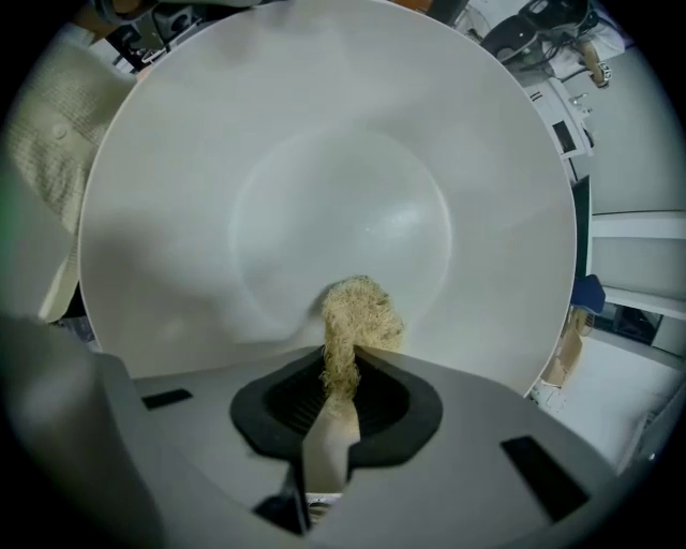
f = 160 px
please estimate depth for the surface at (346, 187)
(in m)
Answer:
Depth: 0.139 metres.
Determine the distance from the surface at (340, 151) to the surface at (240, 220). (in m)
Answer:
Close to 0.110 metres.
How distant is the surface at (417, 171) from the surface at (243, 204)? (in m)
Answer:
~0.173 metres
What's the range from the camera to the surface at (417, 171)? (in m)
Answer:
Around 0.149 metres.
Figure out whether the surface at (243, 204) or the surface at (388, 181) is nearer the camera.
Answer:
The surface at (243, 204) is nearer the lens.
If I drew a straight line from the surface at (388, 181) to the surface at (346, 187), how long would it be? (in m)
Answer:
roughly 0.043 metres
